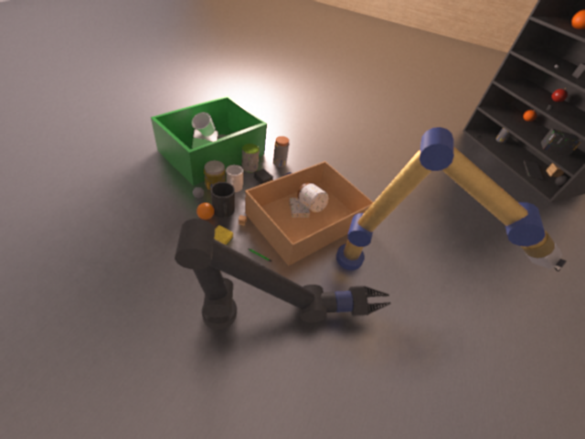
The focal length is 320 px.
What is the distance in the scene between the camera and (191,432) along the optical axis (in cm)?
78.6

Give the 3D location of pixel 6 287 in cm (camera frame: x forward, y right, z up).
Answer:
(97.1, -85.3, -20.3)

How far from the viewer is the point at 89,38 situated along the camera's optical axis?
2230mm

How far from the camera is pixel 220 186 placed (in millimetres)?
1260

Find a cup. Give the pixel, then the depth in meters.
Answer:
[202,123], 1.470 meters

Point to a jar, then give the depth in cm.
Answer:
(281, 151), 145.9 cm

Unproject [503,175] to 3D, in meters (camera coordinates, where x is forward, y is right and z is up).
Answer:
(1.734, 1.124, 0.237)

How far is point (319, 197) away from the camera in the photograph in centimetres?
124.3

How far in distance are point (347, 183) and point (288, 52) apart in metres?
1.671

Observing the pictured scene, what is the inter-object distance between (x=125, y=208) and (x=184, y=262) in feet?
2.195

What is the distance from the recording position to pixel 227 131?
1676 millimetres

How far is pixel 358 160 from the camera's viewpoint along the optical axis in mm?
1654

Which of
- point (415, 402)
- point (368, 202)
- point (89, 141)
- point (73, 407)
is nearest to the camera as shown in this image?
point (73, 407)

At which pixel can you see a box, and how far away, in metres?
(298,208), 1.315 metres

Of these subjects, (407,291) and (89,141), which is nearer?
(407,291)

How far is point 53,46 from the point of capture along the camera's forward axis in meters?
2.086

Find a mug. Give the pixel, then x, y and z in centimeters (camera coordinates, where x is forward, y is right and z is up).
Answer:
(235, 178), at (132.6, -23.3, 16.6)

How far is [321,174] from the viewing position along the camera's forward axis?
1.451m

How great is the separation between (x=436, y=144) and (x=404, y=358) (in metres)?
0.634

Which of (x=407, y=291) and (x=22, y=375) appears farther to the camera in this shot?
(x=407, y=291)

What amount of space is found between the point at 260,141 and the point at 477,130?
141.7cm
